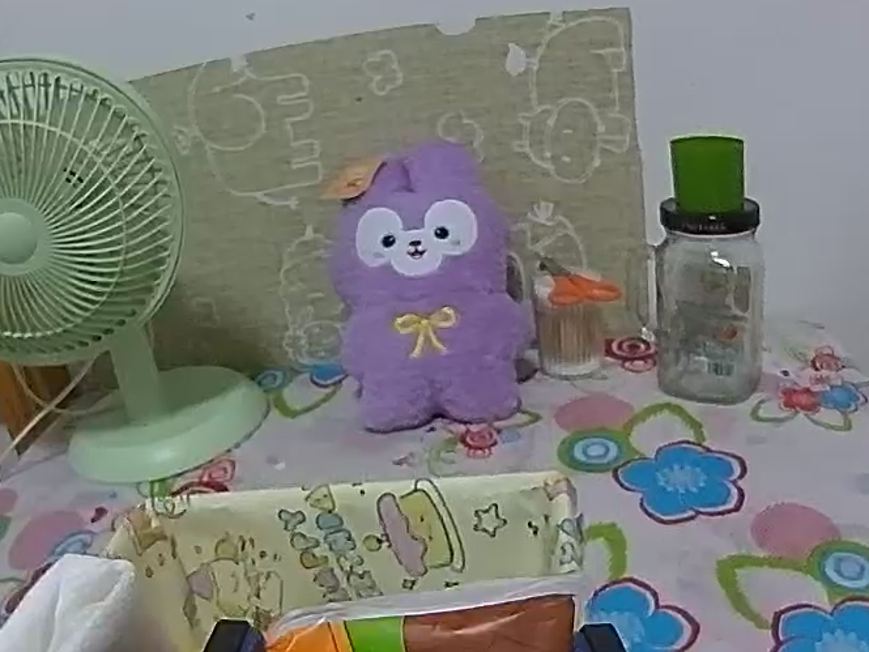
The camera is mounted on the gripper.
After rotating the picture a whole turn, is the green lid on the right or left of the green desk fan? right
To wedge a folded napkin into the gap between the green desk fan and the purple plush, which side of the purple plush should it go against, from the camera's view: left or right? left
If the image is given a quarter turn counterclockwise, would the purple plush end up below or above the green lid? below
